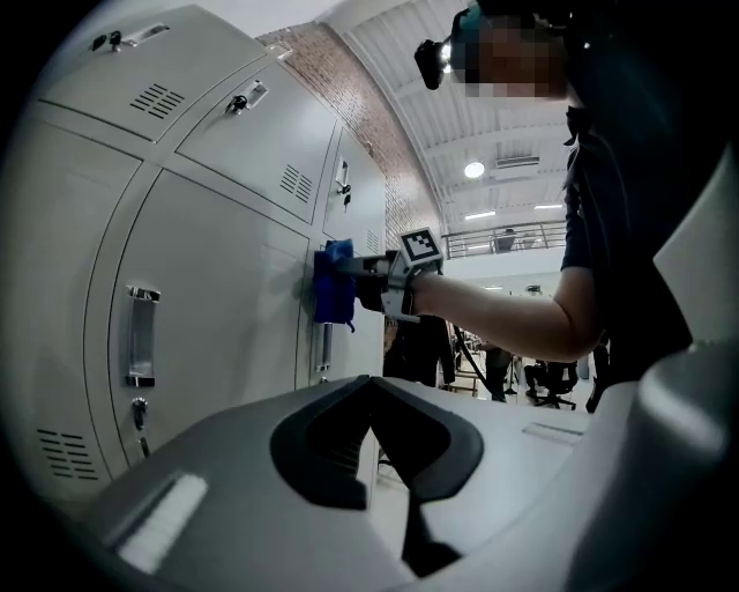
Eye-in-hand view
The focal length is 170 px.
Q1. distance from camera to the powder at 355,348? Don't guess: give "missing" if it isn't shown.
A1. missing

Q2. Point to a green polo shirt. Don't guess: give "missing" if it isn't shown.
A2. missing

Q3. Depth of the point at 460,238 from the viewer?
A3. 496.6 cm

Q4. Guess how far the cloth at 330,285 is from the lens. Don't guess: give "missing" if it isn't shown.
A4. 31.0 cm

